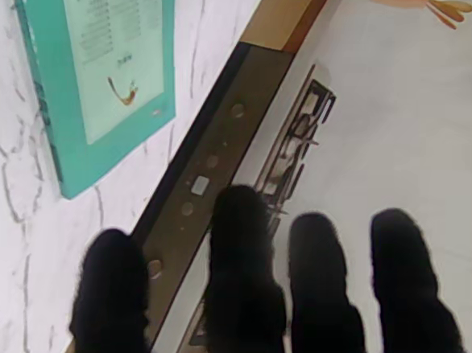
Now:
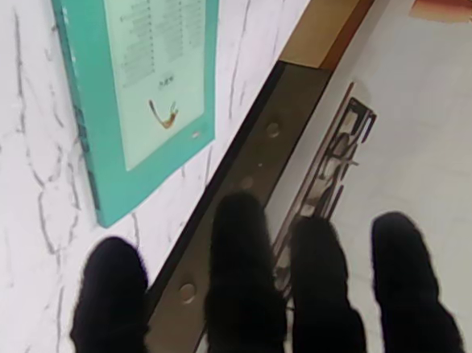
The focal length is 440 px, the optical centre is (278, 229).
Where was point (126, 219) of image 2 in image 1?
[89, 192]
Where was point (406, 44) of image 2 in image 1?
[364, 28]
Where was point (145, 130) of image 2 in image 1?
[105, 106]
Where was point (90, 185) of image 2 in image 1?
[53, 158]
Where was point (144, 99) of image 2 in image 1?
[103, 76]
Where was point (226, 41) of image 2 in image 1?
[184, 22]
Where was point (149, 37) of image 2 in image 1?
[106, 16]
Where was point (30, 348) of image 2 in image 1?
out of view
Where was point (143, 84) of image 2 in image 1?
[102, 61]
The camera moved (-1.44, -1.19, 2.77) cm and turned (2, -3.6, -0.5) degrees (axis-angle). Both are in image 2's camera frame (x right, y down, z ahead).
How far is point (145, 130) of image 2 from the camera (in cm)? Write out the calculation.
Match in image 1: (105, 106)
Lens distortion: small
With the camera's turn undone = (105, 106) rotated by (-2, 3.6, 0.5) degrees = (139, 124)
Parallax in x = 139 - 145 = -6 px, too small to triangulate
Depth by eye ≈ 33.7 cm
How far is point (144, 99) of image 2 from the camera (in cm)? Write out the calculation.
Match in image 1: (103, 76)
Lens distortion: small
With the camera's turn undone = (103, 76) rotated by (-2, 3.6, 0.5) degrees = (137, 95)
Parallax in x = 137 - 144 = -7 px, too small to triangulate
Depth by eye ≈ 32.1 cm
